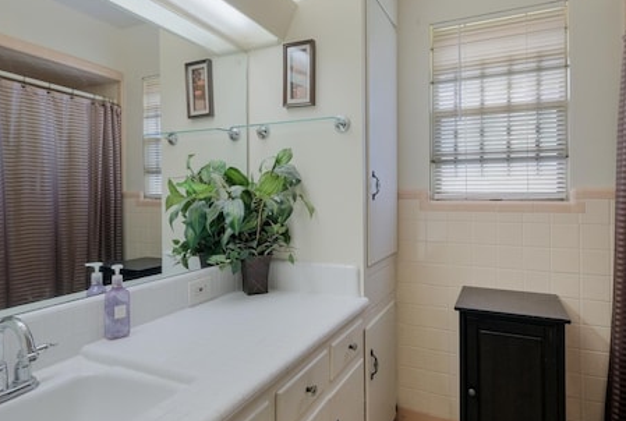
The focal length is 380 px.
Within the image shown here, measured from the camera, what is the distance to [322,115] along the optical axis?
1751 mm

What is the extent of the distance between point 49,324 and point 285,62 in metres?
1.39

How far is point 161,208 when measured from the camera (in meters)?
1.59

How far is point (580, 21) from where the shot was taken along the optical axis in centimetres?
181

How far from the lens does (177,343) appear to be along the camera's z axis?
118 cm

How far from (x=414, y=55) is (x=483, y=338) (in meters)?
1.54

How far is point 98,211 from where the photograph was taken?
1.35m

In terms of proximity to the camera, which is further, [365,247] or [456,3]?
[456,3]

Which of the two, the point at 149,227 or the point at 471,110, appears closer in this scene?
the point at 149,227

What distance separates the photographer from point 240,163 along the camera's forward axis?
6.32 feet

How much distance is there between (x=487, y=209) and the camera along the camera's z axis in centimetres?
202

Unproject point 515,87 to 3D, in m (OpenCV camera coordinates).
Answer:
(1.07, -0.65, 1.98)

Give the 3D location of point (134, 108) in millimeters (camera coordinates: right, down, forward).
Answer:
(-688, -397, 1480)

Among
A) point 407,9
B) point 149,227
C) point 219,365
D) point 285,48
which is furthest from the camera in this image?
point 407,9

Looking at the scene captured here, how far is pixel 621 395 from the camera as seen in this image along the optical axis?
1.64 metres

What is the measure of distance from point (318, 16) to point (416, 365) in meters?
1.94

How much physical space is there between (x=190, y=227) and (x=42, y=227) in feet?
1.76

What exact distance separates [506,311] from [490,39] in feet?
4.64

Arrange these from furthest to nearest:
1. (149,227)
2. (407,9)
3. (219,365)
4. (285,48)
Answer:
(407,9) → (285,48) → (149,227) → (219,365)

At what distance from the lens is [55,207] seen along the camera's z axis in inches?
47.9

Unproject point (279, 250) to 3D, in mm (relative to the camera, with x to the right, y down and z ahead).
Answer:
(-160, 190, 1851)

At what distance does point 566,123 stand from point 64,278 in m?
2.25
